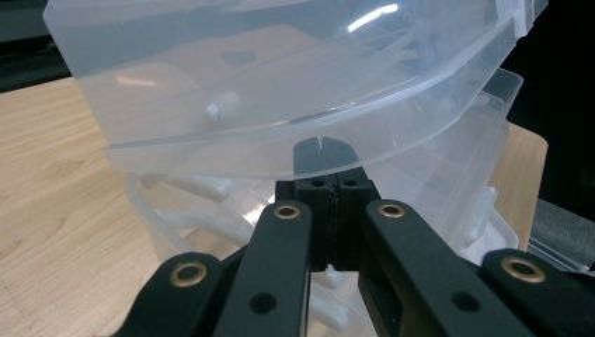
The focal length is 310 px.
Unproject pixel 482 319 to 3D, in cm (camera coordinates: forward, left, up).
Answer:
(4.7, -2.9, -2.3)

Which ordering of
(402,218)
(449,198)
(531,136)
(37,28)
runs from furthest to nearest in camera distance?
1. (37,28)
2. (531,136)
3. (449,198)
4. (402,218)

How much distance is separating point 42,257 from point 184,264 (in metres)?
0.26

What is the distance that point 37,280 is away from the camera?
229 mm

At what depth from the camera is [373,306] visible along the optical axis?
74 millimetres

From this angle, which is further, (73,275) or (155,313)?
(73,275)

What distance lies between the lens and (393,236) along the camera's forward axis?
68mm

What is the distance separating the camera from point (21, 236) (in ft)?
0.83

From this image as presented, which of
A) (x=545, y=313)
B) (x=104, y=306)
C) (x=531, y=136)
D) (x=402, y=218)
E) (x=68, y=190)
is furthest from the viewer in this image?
(x=531, y=136)

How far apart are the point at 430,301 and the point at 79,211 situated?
0.32 m

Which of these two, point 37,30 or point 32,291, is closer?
point 32,291

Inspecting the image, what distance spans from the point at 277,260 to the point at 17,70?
214.4cm

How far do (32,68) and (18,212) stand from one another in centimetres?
185.7

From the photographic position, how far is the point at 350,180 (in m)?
0.09

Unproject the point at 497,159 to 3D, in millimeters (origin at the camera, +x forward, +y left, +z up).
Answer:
(436, -289, 14)

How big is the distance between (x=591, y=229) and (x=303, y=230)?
5.949 ft

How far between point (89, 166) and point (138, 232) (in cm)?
10.9

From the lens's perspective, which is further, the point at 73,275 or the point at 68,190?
the point at 68,190

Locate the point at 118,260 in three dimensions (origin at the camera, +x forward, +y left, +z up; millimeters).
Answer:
(250, 148, -76)

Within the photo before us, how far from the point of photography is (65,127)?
0.36 metres

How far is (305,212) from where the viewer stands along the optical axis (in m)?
0.08

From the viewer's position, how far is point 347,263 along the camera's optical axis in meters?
0.09

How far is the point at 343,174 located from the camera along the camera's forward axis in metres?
0.09
